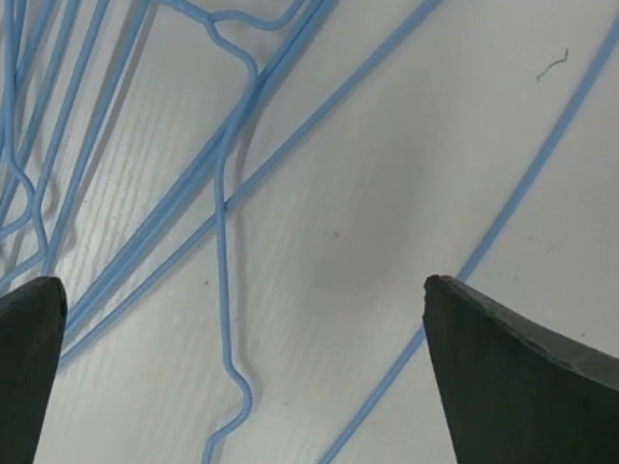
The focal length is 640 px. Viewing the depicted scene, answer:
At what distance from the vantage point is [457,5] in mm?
268

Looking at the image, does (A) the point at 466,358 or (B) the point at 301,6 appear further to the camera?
(B) the point at 301,6

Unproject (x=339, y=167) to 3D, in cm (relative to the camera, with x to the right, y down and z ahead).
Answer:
(1.2, -2.8, 27.4)

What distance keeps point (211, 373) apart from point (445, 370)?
0.164 metres

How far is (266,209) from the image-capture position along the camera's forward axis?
276mm

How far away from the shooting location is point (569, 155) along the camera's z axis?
0.273 metres

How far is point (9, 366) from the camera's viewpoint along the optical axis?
112 mm

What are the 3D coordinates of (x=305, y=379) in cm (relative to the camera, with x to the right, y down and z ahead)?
(-0.2, 6.4, 28.2)

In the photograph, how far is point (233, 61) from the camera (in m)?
0.271

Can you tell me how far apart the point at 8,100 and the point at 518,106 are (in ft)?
0.724

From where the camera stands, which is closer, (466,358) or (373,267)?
(466,358)

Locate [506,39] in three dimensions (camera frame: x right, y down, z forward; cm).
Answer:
(8.0, -8.0, 26.9)

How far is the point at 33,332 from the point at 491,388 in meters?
0.088

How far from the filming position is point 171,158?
0.900ft

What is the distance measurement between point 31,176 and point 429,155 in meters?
0.175

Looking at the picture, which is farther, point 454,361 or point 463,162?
point 463,162

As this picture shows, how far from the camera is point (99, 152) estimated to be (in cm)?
27.4

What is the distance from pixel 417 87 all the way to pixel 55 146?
160 millimetres

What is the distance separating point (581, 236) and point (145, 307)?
0.618ft

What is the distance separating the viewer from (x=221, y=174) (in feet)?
0.897

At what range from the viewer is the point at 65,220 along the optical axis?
277mm
